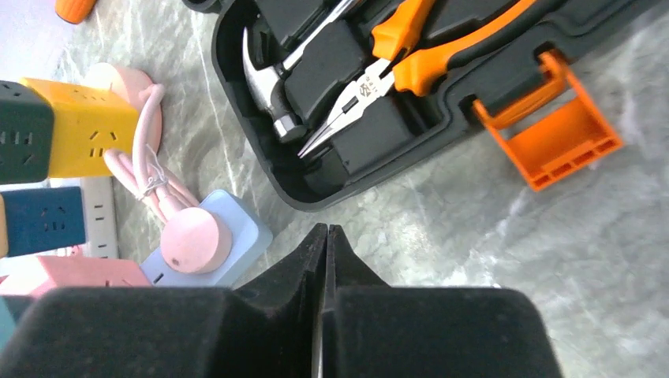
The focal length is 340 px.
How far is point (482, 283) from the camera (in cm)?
17.1
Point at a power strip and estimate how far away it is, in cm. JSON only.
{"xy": [101, 247], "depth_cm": 35.6}
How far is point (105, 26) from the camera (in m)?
0.353
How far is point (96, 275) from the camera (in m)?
0.163
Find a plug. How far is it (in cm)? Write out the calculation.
Location: (26, 114)
Endpoints: (27, 87), (27, 182)
Apparent span = 182 - 87 = 95 px
True span ≈ 6.4 cm
Distance from the camera = focal length * true span / apparent span = 340 * 6.4 / 95 = 22.9 cm
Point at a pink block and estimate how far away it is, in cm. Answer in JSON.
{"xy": [54, 272], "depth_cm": 15.2}
